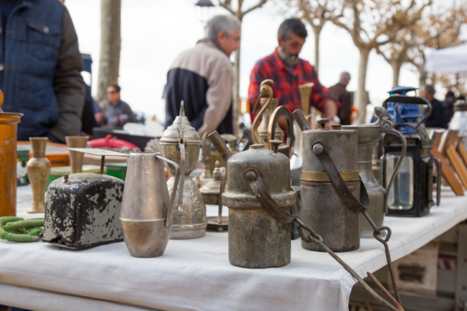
**Check the length of the metal flask at pixel (324, 187). Answer in metres. Return JSON.**
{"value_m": 0.22}

**If you measured the brass vase at pixel (38, 174) with a tape, what would you get along its longest side? Answer in metres. Return JSON.**
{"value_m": 0.16}

**How wide must the gripper open to fit around the metal lid at pixel (180, 131)? Answer in metres. Return JSON.**
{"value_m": 0.06}

**Which sits in front relative to the camera, the brass vase at pixel (38, 174) or the metal flask at pixel (324, 187)? Return JSON.**
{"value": "metal flask"}

**the metal flask at pixel (324, 187), width
Answer in metres. Return JSON.**
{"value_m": 0.10}

**Set the gripper width for the weathered metal box: how wide is it? Answer in metres. Return JSON.**
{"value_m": 0.16}

**Is the breadth of the brass vase at pixel (38, 174) smaller than 0.08 meters? Return JSON.**
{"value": true}

**What's the length of the vector from the brass vase at pixel (38, 174) to the metal lid at pixel (180, 131)? Answer in metres. Return JSON.**
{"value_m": 0.38}

